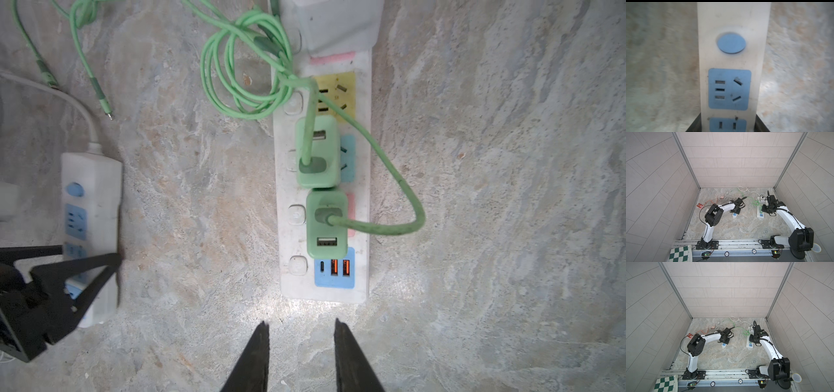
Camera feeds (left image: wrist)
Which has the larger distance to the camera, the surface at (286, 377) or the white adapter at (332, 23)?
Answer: the surface at (286, 377)
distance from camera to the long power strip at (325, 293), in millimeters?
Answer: approx. 196 mm
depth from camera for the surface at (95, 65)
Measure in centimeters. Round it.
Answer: approx. 25 cm
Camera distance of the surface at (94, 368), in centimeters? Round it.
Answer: approx. 32 cm
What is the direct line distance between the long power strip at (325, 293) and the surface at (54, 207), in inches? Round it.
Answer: approx. 15 in
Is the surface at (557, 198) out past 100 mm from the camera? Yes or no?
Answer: yes
